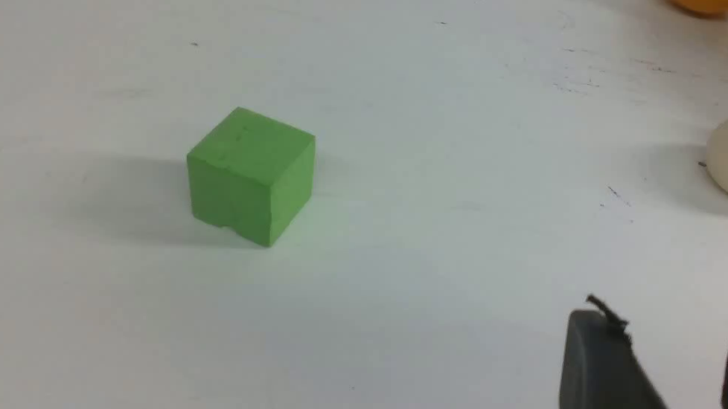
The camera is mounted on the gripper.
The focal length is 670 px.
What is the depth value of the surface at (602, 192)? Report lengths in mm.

310 millimetres

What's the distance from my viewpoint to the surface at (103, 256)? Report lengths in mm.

246 millimetres

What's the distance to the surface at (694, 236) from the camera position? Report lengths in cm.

29.7 centimetres

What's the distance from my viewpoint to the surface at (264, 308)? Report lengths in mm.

239 millimetres

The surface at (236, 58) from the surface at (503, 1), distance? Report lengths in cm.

18.9 centimetres

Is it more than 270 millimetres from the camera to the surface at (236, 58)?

Yep

